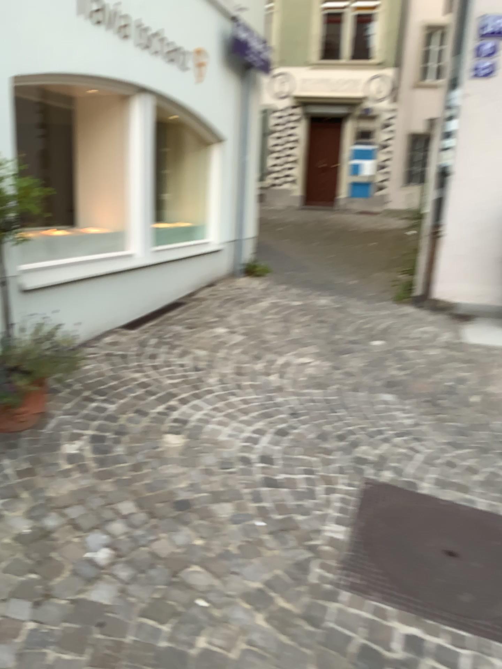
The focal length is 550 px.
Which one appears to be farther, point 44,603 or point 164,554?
point 164,554

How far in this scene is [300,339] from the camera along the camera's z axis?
4.55m

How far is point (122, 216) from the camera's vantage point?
4680 mm

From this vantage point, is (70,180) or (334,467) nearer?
(334,467)

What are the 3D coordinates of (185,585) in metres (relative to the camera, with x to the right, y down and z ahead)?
(-0.23, 0.88, 1.93)

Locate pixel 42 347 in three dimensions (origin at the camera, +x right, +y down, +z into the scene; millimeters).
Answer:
(-1053, 75, 2762)

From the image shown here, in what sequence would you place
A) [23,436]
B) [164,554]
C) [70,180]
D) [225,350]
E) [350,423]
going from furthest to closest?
1. [70,180]
2. [225,350]
3. [350,423]
4. [23,436]
5. [164,554]

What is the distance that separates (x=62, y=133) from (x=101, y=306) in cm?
144

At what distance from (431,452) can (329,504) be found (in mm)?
863

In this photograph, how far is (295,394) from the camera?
3566 millimetres

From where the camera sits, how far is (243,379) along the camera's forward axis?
3719 millimetres

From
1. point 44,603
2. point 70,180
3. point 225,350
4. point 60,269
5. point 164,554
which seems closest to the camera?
point 44,603

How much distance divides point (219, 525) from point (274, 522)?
0.23 m

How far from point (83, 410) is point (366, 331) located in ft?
8.87

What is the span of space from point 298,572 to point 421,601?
1.47ft

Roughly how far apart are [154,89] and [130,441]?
2993mm

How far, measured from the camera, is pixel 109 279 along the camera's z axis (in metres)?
4.28

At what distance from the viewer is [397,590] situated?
2020 millimetres

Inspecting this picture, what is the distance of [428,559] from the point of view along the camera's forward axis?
2.20 m

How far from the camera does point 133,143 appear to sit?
453 cm

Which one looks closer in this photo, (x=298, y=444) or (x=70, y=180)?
(x=298, y=444)

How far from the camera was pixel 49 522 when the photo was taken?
7.05 feet

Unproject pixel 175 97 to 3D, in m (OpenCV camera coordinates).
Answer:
(-0.67, -2.04, 4.77)
